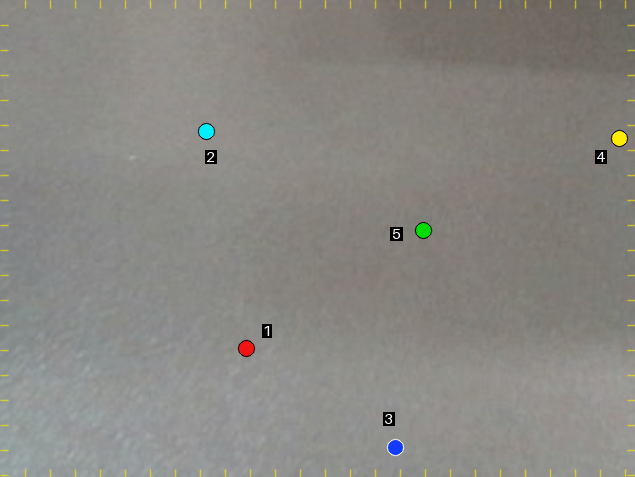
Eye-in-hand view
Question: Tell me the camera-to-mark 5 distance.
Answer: Around 0.151 meters.

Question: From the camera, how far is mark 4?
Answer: 0.150 meters or so.

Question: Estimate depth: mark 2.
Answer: Depth: 0.156 meters.

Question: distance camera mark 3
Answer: The depth is 0.148 meters.

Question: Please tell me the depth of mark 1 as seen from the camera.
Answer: About 0.151 meters.

